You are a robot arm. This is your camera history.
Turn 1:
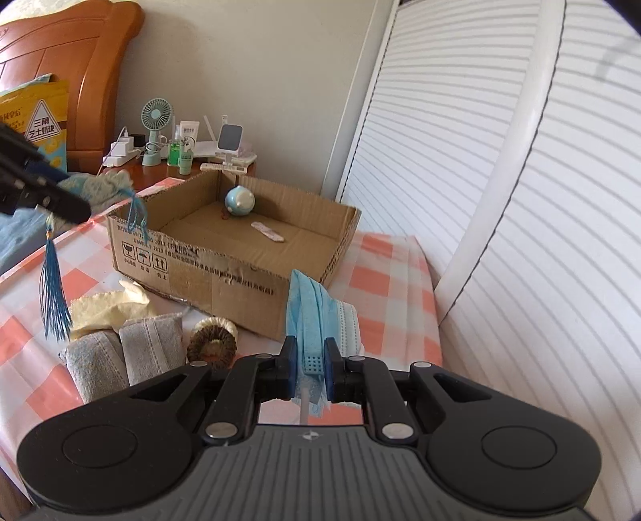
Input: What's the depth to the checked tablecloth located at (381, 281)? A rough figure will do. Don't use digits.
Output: Forty-two centimetres
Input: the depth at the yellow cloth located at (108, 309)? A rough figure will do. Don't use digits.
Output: Twenty-four centimetres
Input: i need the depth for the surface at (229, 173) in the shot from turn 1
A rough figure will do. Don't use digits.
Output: Forty-seven centimetres
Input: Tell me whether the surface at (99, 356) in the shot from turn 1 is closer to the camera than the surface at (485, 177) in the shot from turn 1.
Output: Yes
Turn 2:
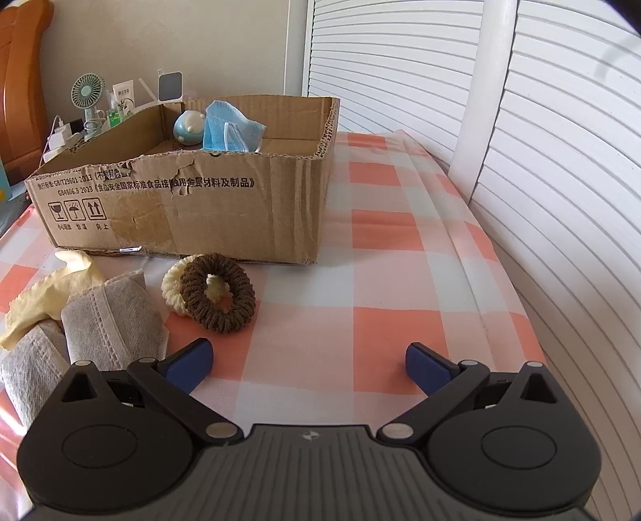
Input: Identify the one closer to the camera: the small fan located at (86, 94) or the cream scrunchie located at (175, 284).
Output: The cream scrunchie
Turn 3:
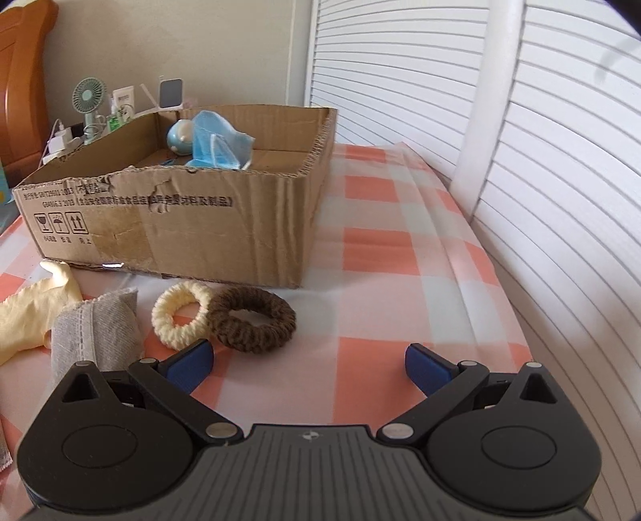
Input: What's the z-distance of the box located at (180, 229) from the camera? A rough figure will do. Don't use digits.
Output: Sixteen centimetres
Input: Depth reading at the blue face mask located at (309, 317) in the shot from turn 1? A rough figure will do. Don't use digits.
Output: Sixteen centimetres
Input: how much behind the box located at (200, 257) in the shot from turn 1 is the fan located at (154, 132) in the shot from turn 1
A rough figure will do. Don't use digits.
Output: Forty-eight centimetres
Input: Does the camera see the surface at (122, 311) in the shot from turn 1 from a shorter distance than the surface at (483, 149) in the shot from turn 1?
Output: Yes
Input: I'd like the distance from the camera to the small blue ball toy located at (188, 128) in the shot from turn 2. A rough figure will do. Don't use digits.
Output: Thirty-one centimetres
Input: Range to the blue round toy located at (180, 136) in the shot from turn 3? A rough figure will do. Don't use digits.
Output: Thirty centimetres
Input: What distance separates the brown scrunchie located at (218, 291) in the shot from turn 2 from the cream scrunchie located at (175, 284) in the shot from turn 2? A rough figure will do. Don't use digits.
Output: Three centimetres
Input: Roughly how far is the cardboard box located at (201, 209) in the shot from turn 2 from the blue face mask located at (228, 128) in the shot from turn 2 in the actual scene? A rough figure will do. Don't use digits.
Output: Eight centimetres
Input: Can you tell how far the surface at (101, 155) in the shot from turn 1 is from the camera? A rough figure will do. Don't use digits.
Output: Sixty-nine centimetres
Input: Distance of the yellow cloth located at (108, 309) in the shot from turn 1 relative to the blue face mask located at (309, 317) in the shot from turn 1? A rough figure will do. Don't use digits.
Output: Twenty-two centimetres
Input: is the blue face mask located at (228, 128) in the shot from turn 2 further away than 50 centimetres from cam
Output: No
